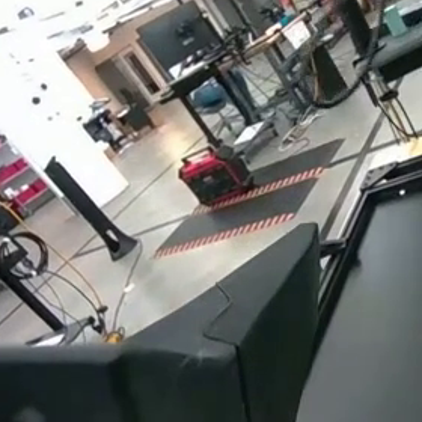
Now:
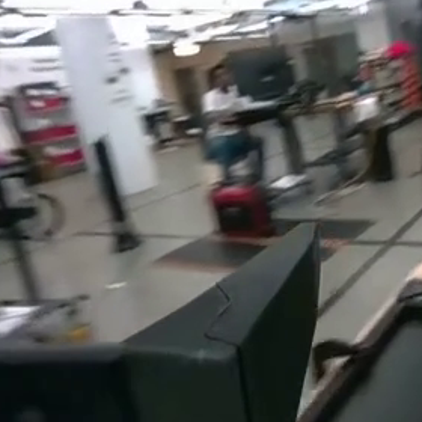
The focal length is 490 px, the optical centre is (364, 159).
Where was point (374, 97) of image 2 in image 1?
[300, 20]
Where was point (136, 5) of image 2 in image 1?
[23, 14]
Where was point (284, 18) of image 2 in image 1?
out of view
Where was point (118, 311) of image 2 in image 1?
[141, 308]
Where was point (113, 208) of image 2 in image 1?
[94, 222]
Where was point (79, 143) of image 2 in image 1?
[35, 174]
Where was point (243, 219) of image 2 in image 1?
[222, 183]
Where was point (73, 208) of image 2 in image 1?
[56, 237]
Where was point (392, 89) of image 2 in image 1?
[316, 6]
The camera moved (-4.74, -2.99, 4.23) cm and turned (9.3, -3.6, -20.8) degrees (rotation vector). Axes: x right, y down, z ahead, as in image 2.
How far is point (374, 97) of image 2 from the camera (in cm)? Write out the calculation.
In image 1: (300, 20)
Lens distortion: small
Without the rotation = (300, 20) rotated by (-9.3, 3.6, 20.8) degrees = (370, 94)
Parallax in x = 370 - 374 = -4 px, too small to triangulate
Estimated depth ≈ 491.4 cm
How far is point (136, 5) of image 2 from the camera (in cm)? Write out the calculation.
In image 1: (23, 14)
Lens distortion: too large to triangulate
Estimated depth ≈ 507.5 cm
